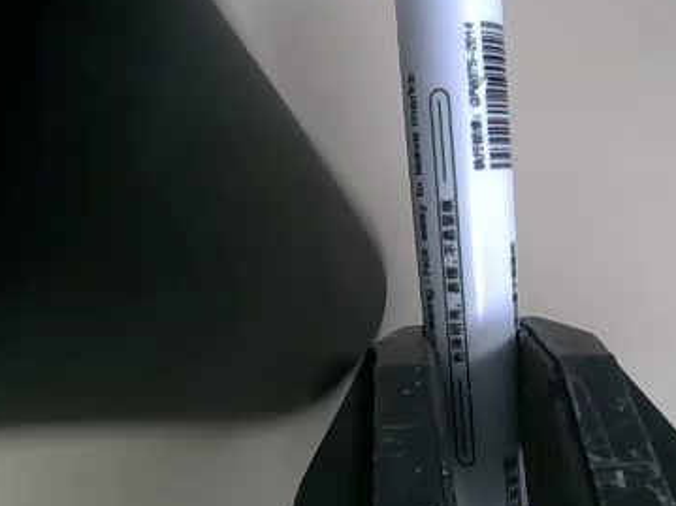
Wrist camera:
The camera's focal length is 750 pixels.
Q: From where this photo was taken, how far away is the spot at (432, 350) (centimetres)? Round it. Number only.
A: 9
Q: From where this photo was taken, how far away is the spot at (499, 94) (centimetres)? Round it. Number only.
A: 10
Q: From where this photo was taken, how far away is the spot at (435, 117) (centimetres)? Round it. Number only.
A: 9
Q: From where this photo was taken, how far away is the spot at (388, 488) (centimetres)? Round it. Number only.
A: 7
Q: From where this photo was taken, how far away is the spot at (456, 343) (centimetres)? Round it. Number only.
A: 9
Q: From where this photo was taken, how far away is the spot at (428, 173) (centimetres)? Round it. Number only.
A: 10
